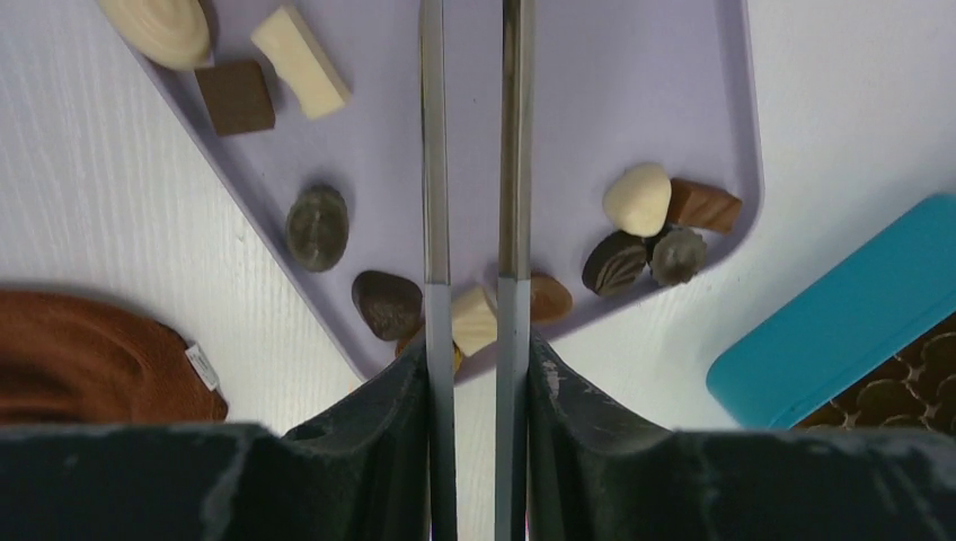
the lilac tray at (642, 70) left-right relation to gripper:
Right.
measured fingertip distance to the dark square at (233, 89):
120 millimetres.
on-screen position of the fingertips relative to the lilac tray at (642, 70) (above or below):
Below.
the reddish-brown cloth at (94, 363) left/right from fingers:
172 millimetres to the left.
